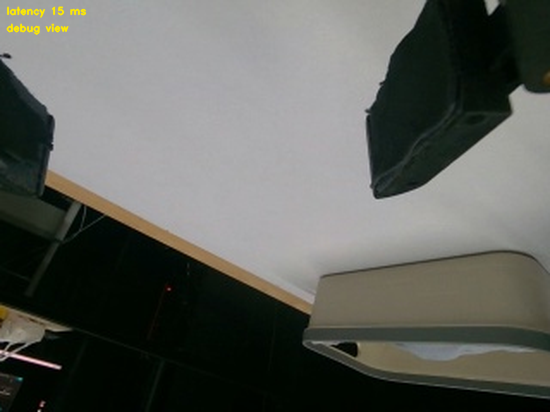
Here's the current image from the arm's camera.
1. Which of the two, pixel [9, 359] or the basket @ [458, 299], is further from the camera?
pixel [9, 359]
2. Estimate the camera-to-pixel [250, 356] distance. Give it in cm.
156.6 cm
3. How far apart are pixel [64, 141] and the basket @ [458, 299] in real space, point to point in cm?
40.6 cm
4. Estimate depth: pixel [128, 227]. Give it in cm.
172.9 cm
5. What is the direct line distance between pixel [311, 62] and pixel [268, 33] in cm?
3.1 cm
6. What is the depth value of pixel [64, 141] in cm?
34.8 cm
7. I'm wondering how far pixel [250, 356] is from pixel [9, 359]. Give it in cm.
92.8 cm
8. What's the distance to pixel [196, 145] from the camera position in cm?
31.5 cm
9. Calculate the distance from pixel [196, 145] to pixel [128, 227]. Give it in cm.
155.8 cm
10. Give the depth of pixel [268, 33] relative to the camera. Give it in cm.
21.3 cm
